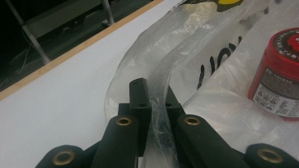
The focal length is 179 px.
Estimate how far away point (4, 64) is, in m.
1.584
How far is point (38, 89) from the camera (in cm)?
31.5
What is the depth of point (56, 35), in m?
1.966
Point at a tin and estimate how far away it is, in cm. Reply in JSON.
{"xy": [287, 77], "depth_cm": 15.7}
